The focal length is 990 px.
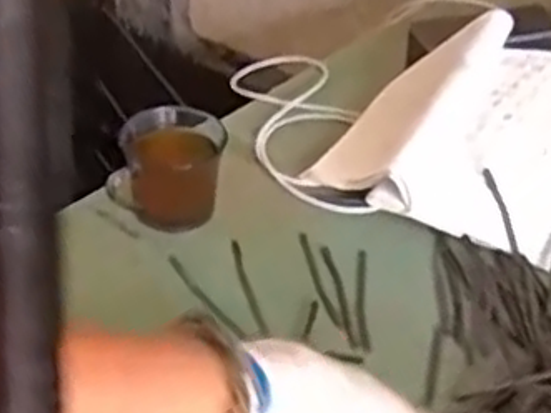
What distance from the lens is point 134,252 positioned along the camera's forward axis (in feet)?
2.381

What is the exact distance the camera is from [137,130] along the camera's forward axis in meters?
0.734

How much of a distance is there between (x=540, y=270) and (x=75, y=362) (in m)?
0.437

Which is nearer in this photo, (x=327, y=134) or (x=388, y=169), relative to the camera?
(x=388, y=169)

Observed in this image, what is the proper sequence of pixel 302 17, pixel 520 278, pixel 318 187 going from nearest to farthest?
pixel 520 278 < pixel 318 187 < pixel 302 17

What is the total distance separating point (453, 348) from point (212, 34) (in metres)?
0.948

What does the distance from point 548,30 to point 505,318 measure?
12.89 inches

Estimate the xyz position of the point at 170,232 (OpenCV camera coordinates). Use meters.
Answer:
(-0.077, 0.019, 0.727)

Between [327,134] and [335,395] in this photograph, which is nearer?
[335,395]

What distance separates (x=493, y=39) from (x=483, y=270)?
21.5 centimetres

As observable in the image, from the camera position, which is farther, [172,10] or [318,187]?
[172,10]

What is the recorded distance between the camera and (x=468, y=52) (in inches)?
31.67

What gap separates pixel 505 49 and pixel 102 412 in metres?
0.608

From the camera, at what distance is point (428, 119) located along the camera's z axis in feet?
2.501

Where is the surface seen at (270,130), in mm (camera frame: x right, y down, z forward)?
(-5, -64, 839)

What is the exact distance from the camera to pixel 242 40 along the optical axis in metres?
1.472

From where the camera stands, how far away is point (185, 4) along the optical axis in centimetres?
149.7

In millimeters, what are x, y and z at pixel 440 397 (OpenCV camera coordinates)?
(99, 116, 622)

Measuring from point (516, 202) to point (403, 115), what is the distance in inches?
4.32

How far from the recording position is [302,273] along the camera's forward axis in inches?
27.62

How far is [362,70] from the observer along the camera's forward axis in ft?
2.981

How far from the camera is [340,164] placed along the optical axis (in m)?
0.789

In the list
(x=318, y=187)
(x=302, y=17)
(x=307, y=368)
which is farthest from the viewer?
(x=302, y=17)
